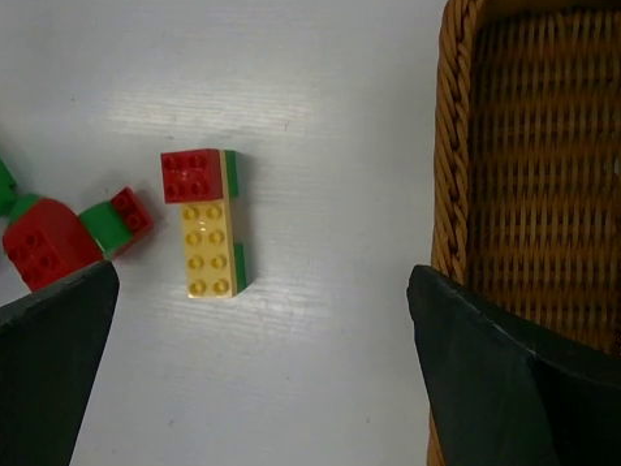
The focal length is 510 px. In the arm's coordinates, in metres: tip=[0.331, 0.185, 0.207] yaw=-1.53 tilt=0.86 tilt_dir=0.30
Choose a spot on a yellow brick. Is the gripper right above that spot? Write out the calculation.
Yellow brick: pixel (206, 220)
Spot straight below the gripper: (357, 226)
Gap right in the image ≈ -0.091 m
Gap up in the image ≈ 0.004 m
Image right, in the arm's axes = (cos(yaw), sin(yaw)) = (cos(-1.53), sin(-1.53)) = (0.041, -0.999)
Image up, in the arm's axes = (-sin(yaw), cos(yaw)) = (0.999, 0.041)
Move = gap right × image right + gap up × image up = -0.091 × (0.041, -0.999) + 0.004 × (0.999, 0.041) = (0.000, 0.091) m
Target = tip + move = (0.331, 0.185) + (0.000, 0.091) = (0.331, 0.276) m
Distance to move = √(0.000² + 0.091²) = 0.091 m
Lined up (within 0.02 m)? 0.091 ≥ 0.02, so no
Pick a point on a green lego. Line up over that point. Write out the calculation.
Green lego: pixel (102, 220)
Spot straight below the gripper: (357, 226)
Gap right in the image ≈ -0.167 m
Gap up in the image ≈ 0.003 m
Image right, in the arm's axes = (cos(yaw), sin(yaw)) = (cos(-1.53), sin(-1.53)) = (0.041, -0.999)
Image up, in the arm's axes = (-sin(yaw), cos(yaw)) = (0.999, 0.041)
Move = gap right × image right + gap up × image up = -0.167 × (0.041, -0.999) + 0.003 × (0.999, 0.041) = (-0.004, 0.167) m
Target = tip + move = (0.331, 0.185) + (-0.004, 0.167) = (0.327, 0.352) m
Distance to move = √((-0.004)² + 0.167²) = 0.167 m
Lined up already (within 0.02 m)? 0.167 ≥ 0.02, so no
